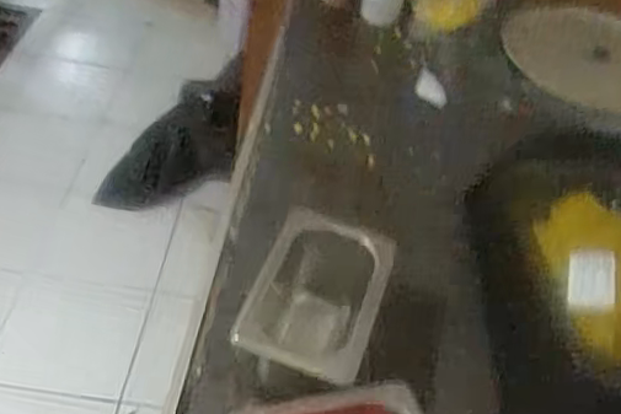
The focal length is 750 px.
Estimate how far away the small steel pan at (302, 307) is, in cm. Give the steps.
Edges: (338, 219), (286, 368)
True span ≈ 14.8 cm
Span in the image = √((338 - 286)² + (368 - 219)²) = 158 px
Distance = focal length · true span / span in the image = 750 · 14.8 / 158 = 70.3 cm
